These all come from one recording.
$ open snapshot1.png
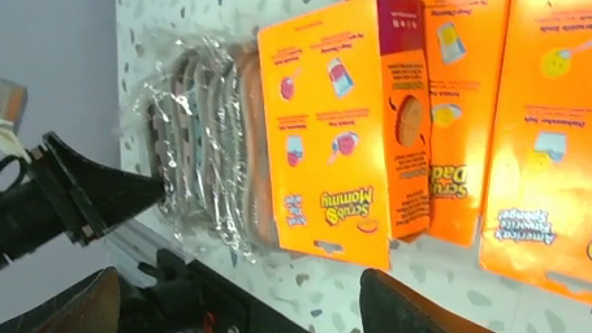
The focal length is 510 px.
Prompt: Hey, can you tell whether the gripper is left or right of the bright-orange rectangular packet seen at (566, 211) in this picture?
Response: left

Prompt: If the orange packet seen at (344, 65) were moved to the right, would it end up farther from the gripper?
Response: yes

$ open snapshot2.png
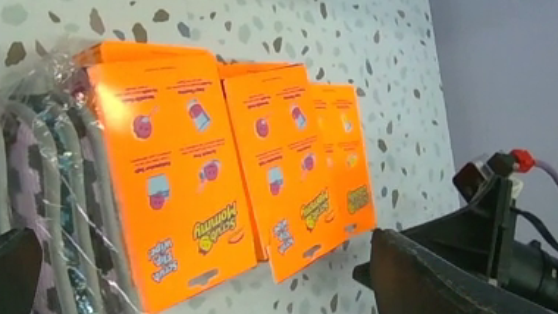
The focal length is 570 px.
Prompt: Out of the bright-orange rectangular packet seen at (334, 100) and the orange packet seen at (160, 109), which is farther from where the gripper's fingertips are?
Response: bright-orange rectangular packet

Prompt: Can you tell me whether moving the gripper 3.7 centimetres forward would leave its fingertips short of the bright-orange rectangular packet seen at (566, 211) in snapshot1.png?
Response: yes

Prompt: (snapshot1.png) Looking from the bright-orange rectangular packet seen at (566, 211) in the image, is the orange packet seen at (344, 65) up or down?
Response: up

